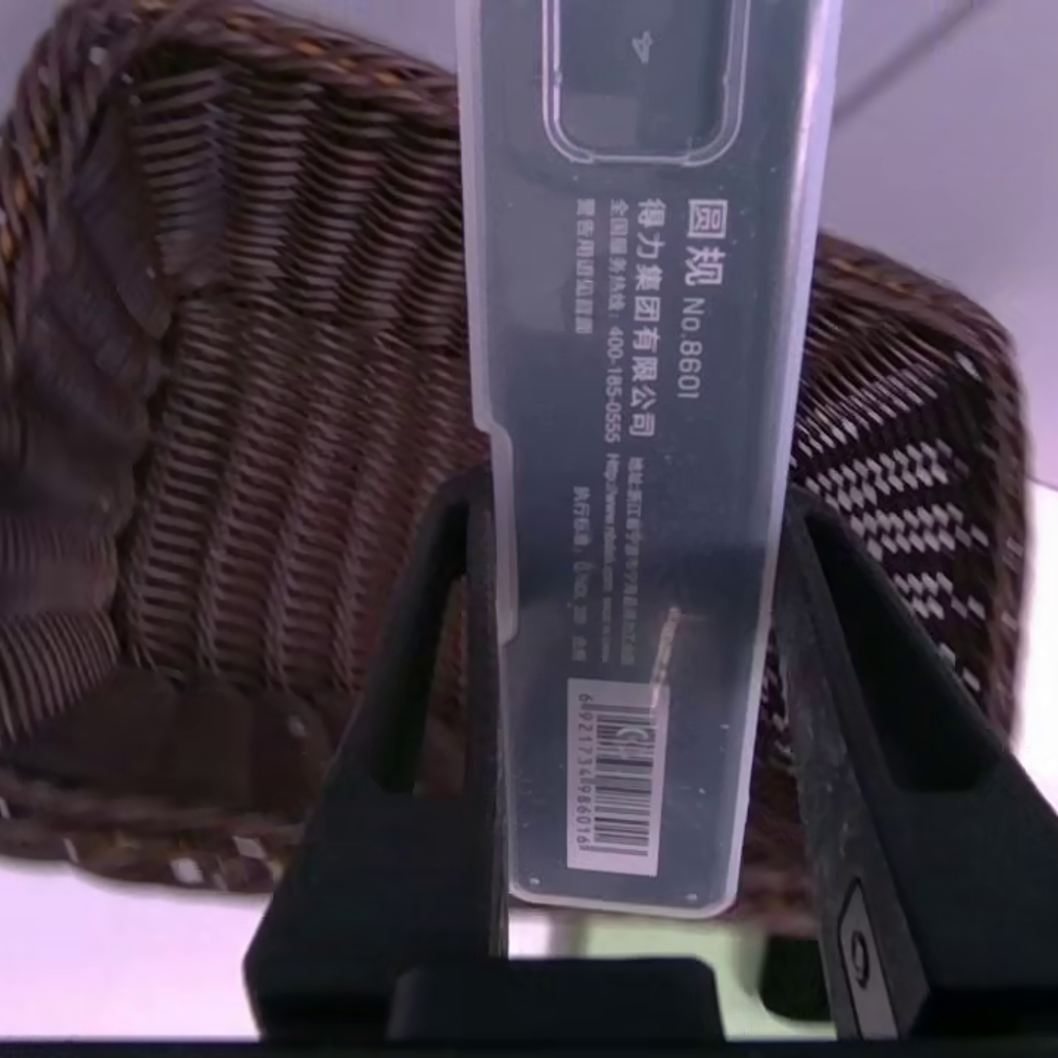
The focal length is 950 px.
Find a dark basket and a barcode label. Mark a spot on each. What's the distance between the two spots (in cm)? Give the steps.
Dark basket: pixel (193, 435), depth ≈ 29.4 cm
Barcode label: pixel (617, 710), depth ≈ 15.3 cm
Difference in the image plane ≈ 13.6 cm
Depth difference = 29.4 - 15.3 = 14.1 cm
Total distance = √(difference in the image plane² + depth difference²) = √(13.6² + 14.1²) = 19.6 cm
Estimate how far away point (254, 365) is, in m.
0.307
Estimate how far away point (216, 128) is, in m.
0.244
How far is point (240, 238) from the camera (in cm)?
28.6
